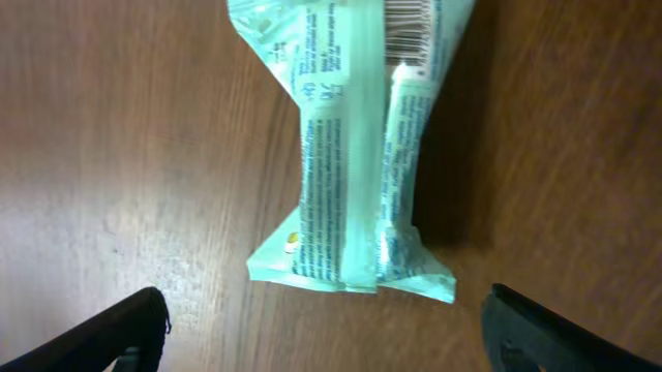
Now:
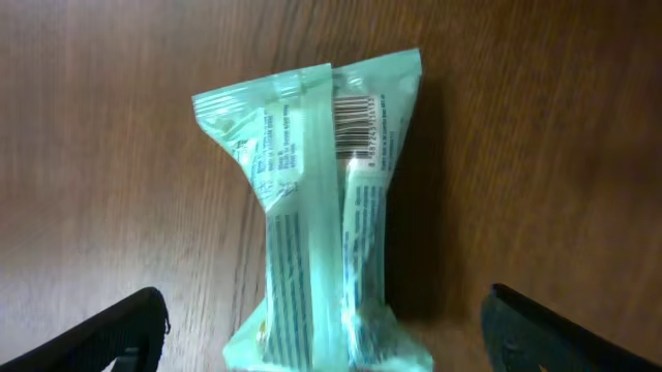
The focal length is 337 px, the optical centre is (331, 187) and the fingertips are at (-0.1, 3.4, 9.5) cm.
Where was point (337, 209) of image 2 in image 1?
[381, 118]
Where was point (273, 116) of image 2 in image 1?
[317, 14]
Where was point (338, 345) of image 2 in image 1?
[370, 256]
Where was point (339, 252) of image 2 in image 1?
[379, 163]
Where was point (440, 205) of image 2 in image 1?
[478, 129]
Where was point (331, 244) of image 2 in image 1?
[372, 154]
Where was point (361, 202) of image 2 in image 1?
[407, 112]
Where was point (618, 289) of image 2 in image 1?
[647, 227]
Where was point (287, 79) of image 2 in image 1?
out of view
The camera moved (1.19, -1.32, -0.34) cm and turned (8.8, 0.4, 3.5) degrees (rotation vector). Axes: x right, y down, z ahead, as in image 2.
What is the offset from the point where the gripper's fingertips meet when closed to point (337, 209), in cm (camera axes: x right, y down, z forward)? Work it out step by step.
Same point in image 1: (381, 118)
Lens distortion: small
With the camera's turn undone = (381, 118) rotated by (-8.8, -0.4, -3.5) degrees = (375, 168)
Parallax in y = 168 - 209 = -41 px
Pixels from centre = 168 - 187 = -19 px
Depth = (focal length × move down - pixels from centre × move ahead) / parallax = (337 × (-1.32) - (-19) × (-0.34)) / (-41) = (-444.84 - 6.46) / (-41) = -451.3 / (-41) = 11.0 cm
Right of the camera = (x - centre x) × depth / focal length = (337 - 331) × 11.0 / 337 = 0.2 cm
Down from the camera = (y - centre y) × depth / focal length = (209 - 187) × 11.0 / 337 = 0.7 cm
Offset = (right, down, depth) - fingertips = (0.2, 0.7, 11.0) - (-0.1, 3.4, 9.5) = (0.3, -2.7, 1.5) cm
Between the fingers? no
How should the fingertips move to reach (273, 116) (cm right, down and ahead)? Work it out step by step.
Same point in image 1: (317, 14)
Lens distortion: small
With the camera's turn undone = (317, 14) rotated by (-8.8, -0.4, -3.5) degrees = (307, 76)
Parallax in y = 76 - 116 = -40 px
Pixels from centre = 76 - 187 = -111 px
Depth = (focal length × move down - pixels from centre × move ahead) / parallax = (337 × (-1.32) - (-111) × (-0.34)) / (-40) = (-444.84 - 37.74) / (-40) = -482.58 / (-40) = 12.1 cm
Right of the camera = (x - centre x) × depth / focal length = (273 - 331) × 12.1 / 337 = -2.1 cm
Down from the camera = (y - centre y) × depth / focal length = (116 - 187) × 12.1 / 337 = -2.5 cm
Offset = (right, down, depth) - fingertips = (-2.1, -2.5, 12.1) - (-0.1, 3.4, 9.5) = (-2.0, -5.9, 2.6) cm
Between the fingers? no
